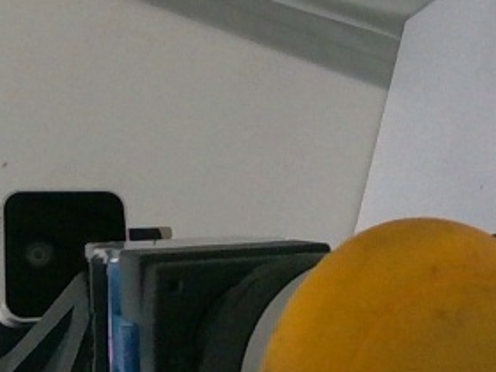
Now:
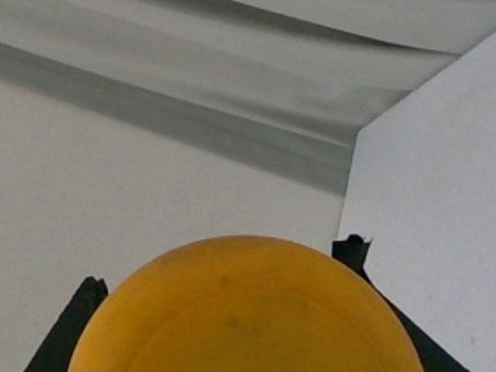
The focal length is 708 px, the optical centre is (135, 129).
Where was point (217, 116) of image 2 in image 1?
[255, 2]
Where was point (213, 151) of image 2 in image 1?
[250, 39]
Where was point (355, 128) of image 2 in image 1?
[403, 16]
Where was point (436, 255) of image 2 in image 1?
[489, 146]
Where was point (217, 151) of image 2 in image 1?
[254, 39]
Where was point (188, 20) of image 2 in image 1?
out of view
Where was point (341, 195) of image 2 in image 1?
[385, 87]
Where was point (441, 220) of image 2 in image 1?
out of view
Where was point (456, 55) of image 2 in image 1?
out of view
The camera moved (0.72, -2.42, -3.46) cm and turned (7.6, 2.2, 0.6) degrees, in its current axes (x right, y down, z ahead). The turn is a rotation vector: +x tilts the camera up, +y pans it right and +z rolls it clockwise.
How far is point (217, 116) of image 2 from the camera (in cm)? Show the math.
Same point in image 1: (255, 2)
Lens distortion: small
Corrected for the turn = (255, 2) rotated by (-7.6, -2.2, -0.6) degrees = (225, 97)
Shift in y = 97 - 116 = -19 px
Pixels from centre = 97 - 129 = -32 px
Depth = (focal length * move down - pixels from centre * move ahead) / shift = (708 * (-2.42) - (-32) * (-3.46)) / (-19) = (-1713.36 - 110.72) / (-19) = -1824.08 / (-19) = 96.0 cm
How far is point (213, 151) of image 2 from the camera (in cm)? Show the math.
Same point in image 1: (250, 39)
Lens distortion: small
Corrected for the turn = (250, 39) rotated by (-7.6, -2.2, -0.6) degrees = (221, 133)
Shift in y = 133 - 151 = -18 px
Pixels from centre = 133 - 129 = 4 px
Depth = (focal length * move down - pixels from centre * move ahead) / shift = (708 * (-2.42) - 4 * (-3.46)) / (-18) = (-1713.36 - (-13.84)) / (-18) = -1699.52 / (-18) = 94.4 cm
